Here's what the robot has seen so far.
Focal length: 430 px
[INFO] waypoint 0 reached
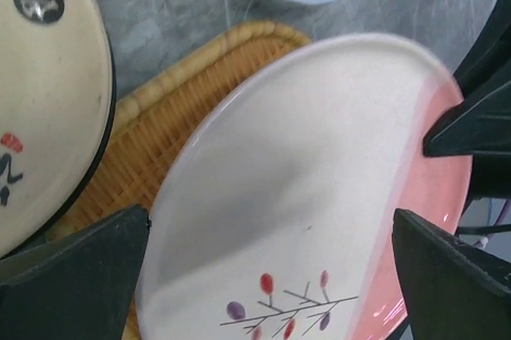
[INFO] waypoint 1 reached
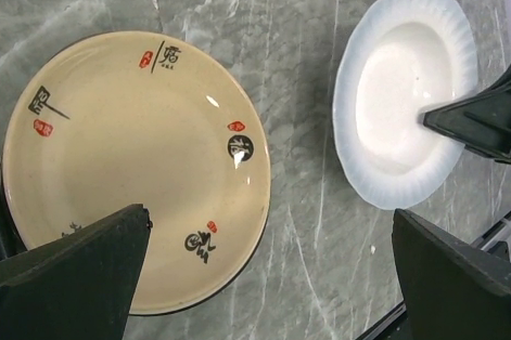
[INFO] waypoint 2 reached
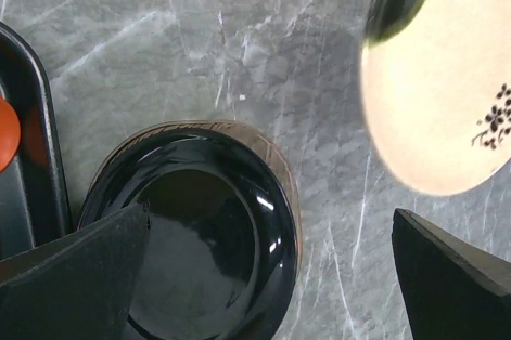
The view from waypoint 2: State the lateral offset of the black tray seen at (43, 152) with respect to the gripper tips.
0.116 meters to the left.

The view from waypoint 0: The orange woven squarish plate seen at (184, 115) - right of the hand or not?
No.

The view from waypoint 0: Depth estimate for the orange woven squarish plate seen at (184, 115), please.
Around 0.215 meters.

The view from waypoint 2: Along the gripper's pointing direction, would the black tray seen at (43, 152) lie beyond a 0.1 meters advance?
No.

